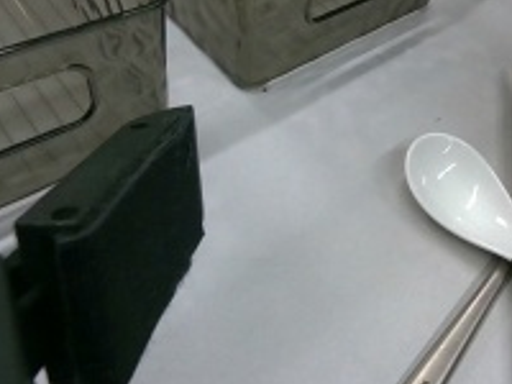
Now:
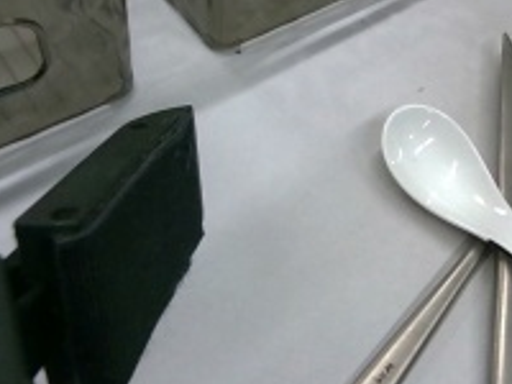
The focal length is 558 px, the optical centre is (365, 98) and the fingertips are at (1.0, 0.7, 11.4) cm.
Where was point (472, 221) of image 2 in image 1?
[495, 241]
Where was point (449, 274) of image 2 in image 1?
[477, 293]
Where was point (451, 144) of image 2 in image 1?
[471, 169]
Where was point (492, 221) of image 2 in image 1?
out of view
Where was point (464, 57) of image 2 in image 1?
[478, 87]
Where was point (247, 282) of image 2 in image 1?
[282, 306]
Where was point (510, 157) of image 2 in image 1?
out of view
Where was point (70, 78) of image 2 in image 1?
[112, 119]
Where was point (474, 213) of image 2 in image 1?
[497, 234]
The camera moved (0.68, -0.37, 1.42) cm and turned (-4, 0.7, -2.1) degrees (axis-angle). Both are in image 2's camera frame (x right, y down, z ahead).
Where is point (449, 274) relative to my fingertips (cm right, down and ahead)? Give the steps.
In image 1: (477, 293)
Lens distortion: small
Corrected for the turn = (477, 293) rotated by (4, -0.7, 2.1) degrees = (461, 254)
Disparity in y = 254 - 274 = -20 px
Pixels from centre = 254 - 98 = 156 px
Depth = (focal length * move down - pixels from centre * move ahead) / disparity = (558 * (-0.37) - 156 * 1.42) / (-20) = (-206.46 - 221.52) / (-20) = -427.98 / (-20) = 21.4 cm
Right of the camera = (x - centre x) * depth / focal length = (449 - 365) * 21.4 / 558 = 3.2 cm
Down from the camera = (y - centre y) * depth / focal length = (274 - 98) * 21.4 / 558 = 6.7 cm
Offset = (right, down, depth) - fingertips = (3.2, 6.7, 21.4) - (1.0, 0.7, 11.4) = (2.2, 6.0, 10.0) cm
Between the fingers? no
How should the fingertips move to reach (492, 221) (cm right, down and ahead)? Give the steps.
In image 1: out of view, so can't triangulate
Depth by eye ≈ 22.6 cm
Right of the camera = (x - centre x) * depth / focal length = (492 - 365) * 22.6 / 558 = 5.1 cm
Down from the camera = (y - centre y) * depth / focal length = (221 - 98) * 22.6 / 558 = 5.0 cm
Offset = (right, down, depth) - fingertips = (5.1, 5.0, 22.6) - (1.0, 0.7, 11.4) = (4.1, 4.3, 11.2) cm
Between the fingers? no
